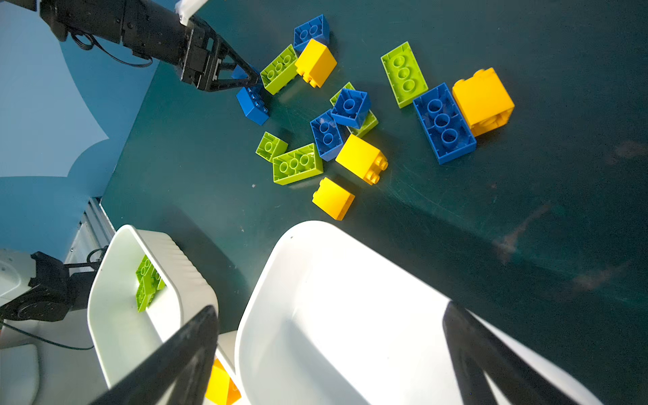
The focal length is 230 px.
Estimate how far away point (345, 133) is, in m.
0.275
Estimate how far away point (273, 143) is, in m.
0.318
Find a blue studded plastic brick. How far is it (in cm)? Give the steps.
Pixel: (451, 138)
Edges: (429, 91), (459, 156)
Apparent span = √((459 - 429)² + (156 - 91)²) = 72 px
True span ≈ 6.8 cm
Depth = focal length × true span / apparent span = 230 × 6.8 / 72 = 21.7 cm
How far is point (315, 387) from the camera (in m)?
0.225
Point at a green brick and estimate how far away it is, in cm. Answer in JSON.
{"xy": [408, 83], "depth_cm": 24.4}
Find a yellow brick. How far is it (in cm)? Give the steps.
Pixel: (482, 99)
Edges: (471, 77), (497, 127)
Apparent span = √((497 - 471)² + (127 - 77)²) = 56 px
True span ≈ 4.9 cm
Depth = focal length × true span / apparent span = 230 × 4.9 / 56 = 20.1 cm
